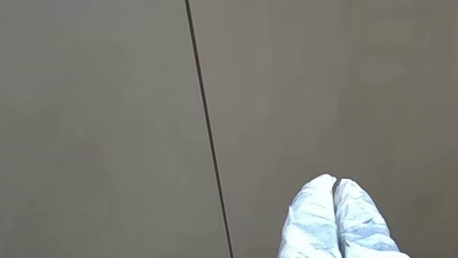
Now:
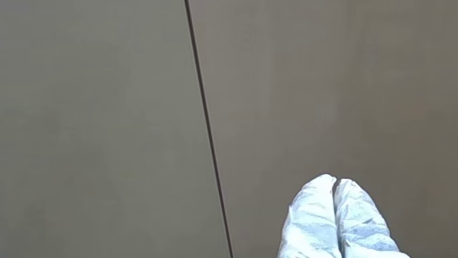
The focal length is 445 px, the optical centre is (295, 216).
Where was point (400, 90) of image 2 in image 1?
[398, 111]
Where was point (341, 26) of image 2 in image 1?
[341, 51]
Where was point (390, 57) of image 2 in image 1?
[388, 80]
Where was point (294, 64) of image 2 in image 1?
[296, 86]
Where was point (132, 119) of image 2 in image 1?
[140, 138]
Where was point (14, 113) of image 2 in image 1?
[27, 132]
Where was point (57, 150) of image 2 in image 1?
[67, 167]
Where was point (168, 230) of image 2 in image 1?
[173, 242]
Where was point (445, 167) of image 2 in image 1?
[441, 182]
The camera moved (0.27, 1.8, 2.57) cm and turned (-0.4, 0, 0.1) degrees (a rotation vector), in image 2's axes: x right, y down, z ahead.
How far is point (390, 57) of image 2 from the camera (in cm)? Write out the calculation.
In image 1: (388, 80)
Lens distortion: small
Corrected for the turn = (388, 80) rotated by (0.4, 0, -0.1) degrees = (388, 76)
Parallax in y = 76 - 57 = 19 px
Pixels from centre = 76 - 216 = -140 px
Depth = (focal length * move down - pixels from centre * move ahead) / parallax = (445 * 1.8 - (-140) * 2.57) / 19 = (801 - (-359.8)) / 19 = 1160.8 / 19 = 61.1 cm
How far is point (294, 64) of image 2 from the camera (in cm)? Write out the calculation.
In image 1: (296, 86)
Lens distortion: small
Corrected for the turn = (296, 86) rotated by (0.4, 0, -0.1) degrees = (296, 83)
Parallax in y = 83 - 64 = 19 px
Pixels from centre = 83 - 216 = -133 px
Depth = (focal length * move down - pixels from centre * move ahead) / parallax = (445 * 1.8 - (-133) * 2.57) / 19 = (801 - (-341.81)) / 19 = 1142.81 / 19 = 60.1 cm
